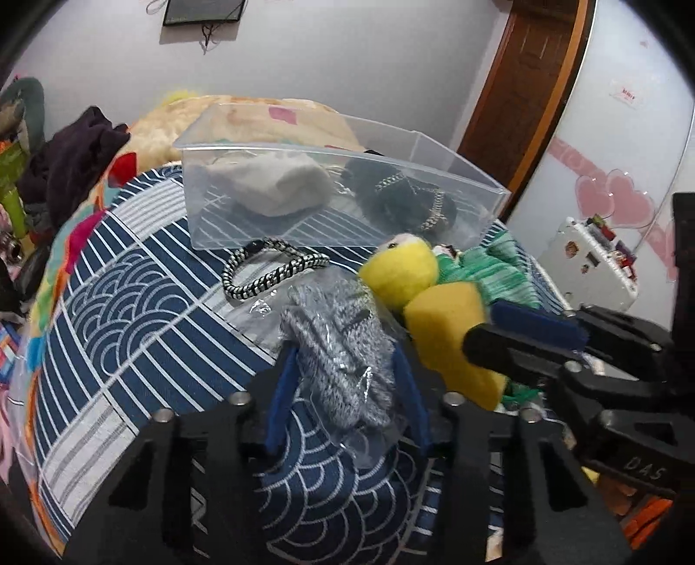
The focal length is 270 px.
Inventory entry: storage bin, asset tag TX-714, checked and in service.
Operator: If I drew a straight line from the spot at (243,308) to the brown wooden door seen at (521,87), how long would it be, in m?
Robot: 2.28
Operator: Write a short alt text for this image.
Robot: Gripper above household items on patterned fabric
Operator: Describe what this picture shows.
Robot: A gripper reaches over a surface covered in navy and white patterned fabric, where a fuzzy grey item in clear plastic, a braided black-and-white band, yellow objects and a clear plastic bin are sitting.
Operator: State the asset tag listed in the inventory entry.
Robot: The asset tag listed is TX-714.
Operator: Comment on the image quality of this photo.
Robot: The photo is somewhat soft and grainy, with dark, rounded corners.
